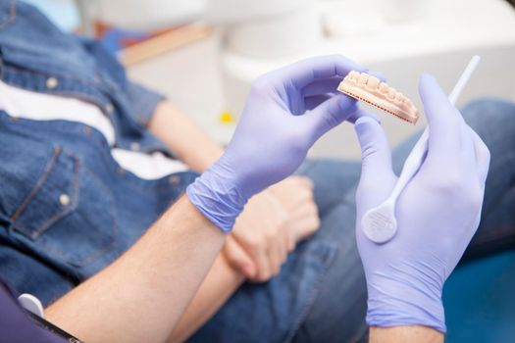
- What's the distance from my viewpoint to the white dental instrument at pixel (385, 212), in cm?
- ~60.3 cm
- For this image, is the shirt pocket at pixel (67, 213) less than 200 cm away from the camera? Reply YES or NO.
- YES
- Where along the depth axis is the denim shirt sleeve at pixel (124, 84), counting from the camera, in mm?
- ~966 mm
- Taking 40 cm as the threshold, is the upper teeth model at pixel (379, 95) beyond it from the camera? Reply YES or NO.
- YES
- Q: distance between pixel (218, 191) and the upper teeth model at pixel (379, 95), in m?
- ~0.154 m
